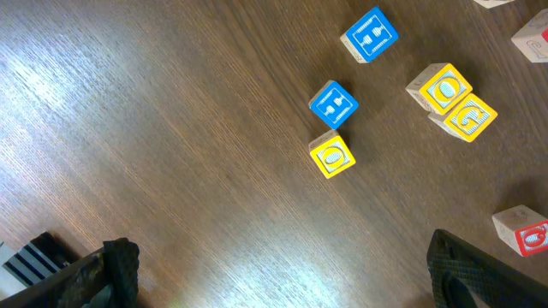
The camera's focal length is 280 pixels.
Is the surface at [52, 235] or the surface at [263, 82] the nearer one? Tell me briefly.
The surface at [263, 82] sits closer.
Tell me how far into the scene the surface at [509, 38] sits, measured from the camera. I need it in cm. Tell me briefly.
Roughly 23.8 cm from the viewpoint.
How far off is the surface at [436, 185] from whoever took this picture, in cm? Tell me briefly.
Around 27.8 cm.
how far away is the surface at [83, 13] from the surface at [378, 191]
I need it in cm. Tell me briefly.
Best guess: 33.4 cm.
What's the distance from my viewpoint to the surface at [256, 184], in cm? Tell me briefly.
It's roughly 29.2 cm from the lens.
Need depth of the surface at [378, 191] from the camera. I need it in cm. Tell me briefly.
I'd estimate 28.3 cm.
